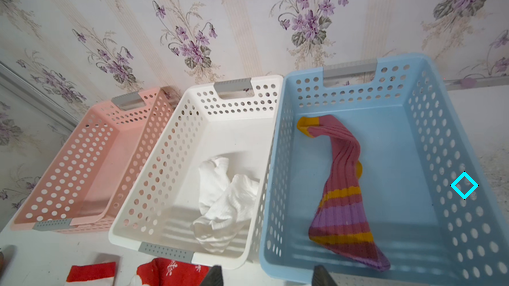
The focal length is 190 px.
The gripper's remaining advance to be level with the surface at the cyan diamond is 11 centimeters.
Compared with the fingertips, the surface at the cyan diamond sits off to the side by 21 centimeters right.
